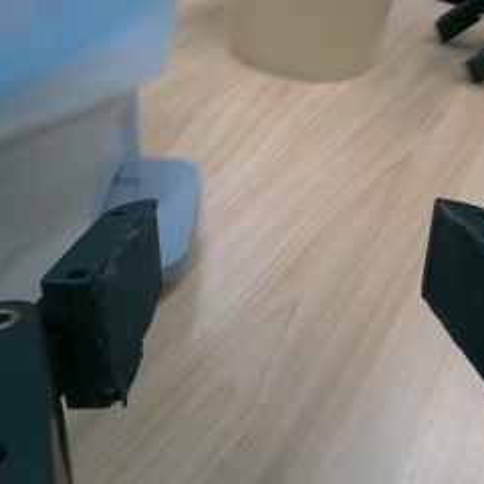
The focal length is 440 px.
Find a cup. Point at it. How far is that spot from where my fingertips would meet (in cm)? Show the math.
Where the fingertips would meet: pixel (304, 267), depth ≈ 11.2 cm
Cup: pixel (307, 39), depth ≈ 32.0 cm
Forward = object depth − fingertip depth = 32.0 − 11.2 = 20.8 cm
Right of the fingertips ≈ 2.3 cm
Down from the fingertips ≈ -15.5 cm
Distance = √(forward² + right² + down²) = √(20.8² + 2.3² + (-15.5)²) = 26.0 cm
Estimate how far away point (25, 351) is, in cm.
6.5
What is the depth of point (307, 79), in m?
0.345
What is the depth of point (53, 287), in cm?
7.2
